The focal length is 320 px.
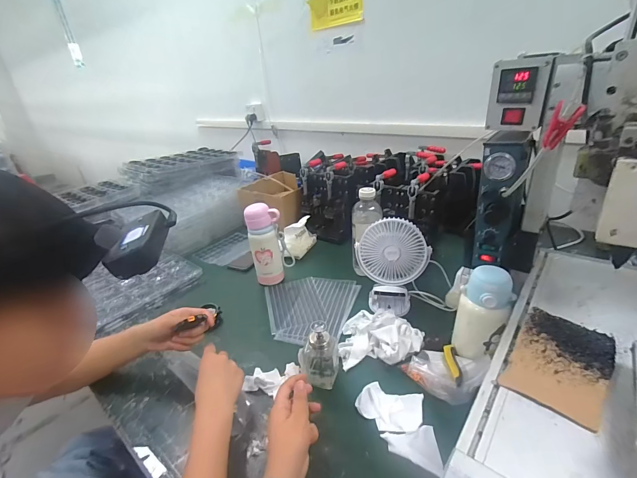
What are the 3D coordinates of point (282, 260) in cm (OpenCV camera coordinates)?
(-9.7, 5.9, 86.3)

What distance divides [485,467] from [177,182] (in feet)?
4.30

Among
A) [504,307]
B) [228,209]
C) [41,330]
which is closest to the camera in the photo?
[41,330]

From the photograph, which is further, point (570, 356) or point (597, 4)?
point (597, 4)

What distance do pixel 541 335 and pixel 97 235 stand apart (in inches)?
21.81

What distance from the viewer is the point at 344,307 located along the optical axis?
75.1cm

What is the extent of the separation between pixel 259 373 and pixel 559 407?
1.482 feet

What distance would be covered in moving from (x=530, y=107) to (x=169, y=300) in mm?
863

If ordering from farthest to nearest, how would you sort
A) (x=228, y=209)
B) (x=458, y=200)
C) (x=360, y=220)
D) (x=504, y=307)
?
(x=228, y=209)
(x=458, y=200)
(x=360, y=220)
(x=504, y=307)

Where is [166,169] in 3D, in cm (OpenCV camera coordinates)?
(-61.0, -27.9, 128.7)

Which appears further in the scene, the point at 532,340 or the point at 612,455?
the point at 532,340

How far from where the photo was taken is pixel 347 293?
0.80 metres

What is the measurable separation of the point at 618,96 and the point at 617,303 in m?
0.31

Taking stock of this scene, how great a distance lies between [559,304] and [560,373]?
6.34 inches

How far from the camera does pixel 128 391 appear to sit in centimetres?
58.6

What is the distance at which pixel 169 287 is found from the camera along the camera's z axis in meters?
0.86

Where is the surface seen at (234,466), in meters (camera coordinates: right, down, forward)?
(-0.119, 0.322, 0.456)

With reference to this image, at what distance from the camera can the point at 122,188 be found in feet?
4.12

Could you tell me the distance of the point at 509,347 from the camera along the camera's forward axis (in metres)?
0.43

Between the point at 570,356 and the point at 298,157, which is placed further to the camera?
the point at 298,157

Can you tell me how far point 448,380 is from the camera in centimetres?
52.0

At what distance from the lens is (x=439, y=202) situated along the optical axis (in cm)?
102.9

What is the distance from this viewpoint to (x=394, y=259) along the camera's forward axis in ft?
2.29
